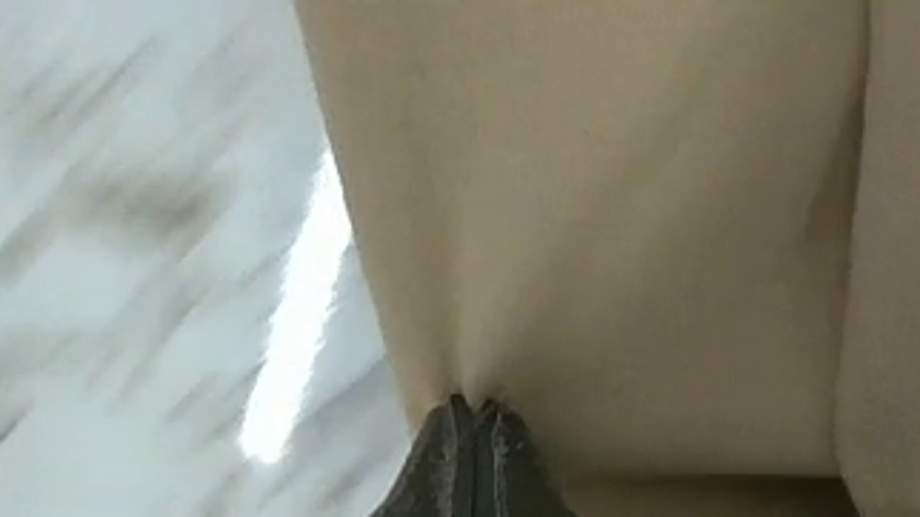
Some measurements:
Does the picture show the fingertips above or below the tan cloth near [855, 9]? Below.
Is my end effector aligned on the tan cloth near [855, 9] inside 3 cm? Nope.
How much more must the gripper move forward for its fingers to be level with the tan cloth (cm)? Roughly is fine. 3
